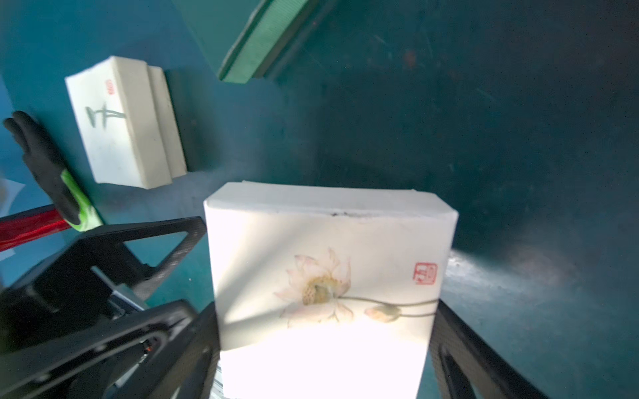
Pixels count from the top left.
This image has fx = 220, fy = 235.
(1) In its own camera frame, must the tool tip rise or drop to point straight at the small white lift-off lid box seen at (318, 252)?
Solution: up
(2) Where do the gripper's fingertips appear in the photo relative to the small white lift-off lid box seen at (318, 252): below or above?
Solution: below
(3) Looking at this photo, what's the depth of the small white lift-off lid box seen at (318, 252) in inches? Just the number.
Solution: 3.1
